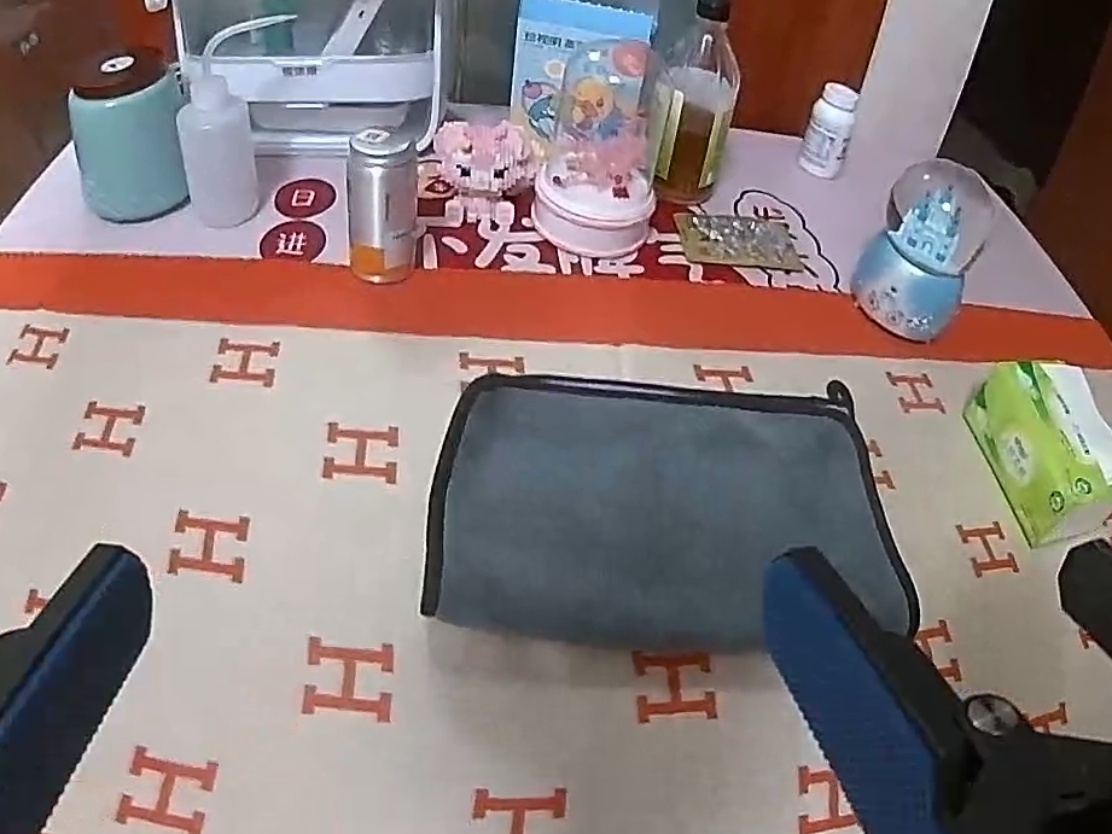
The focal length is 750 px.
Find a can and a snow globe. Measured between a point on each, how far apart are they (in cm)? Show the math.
Can: pixel (380, 171), depth ≈ 51.8 cm
Snow globe: pixel (910, 270), depth ≈ 52.2 cm
Difference in the image plane ≈ 43.1 cm
Depth difference = 52.2 − 51.8 = 0.4 cm
Straight-line distance = √(difference in the image plane² + depth difference²) = √(43.1² + 0.4²) = 43.1 cm
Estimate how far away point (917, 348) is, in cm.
55.2
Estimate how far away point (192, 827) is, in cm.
29.2
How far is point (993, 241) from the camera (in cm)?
68.5
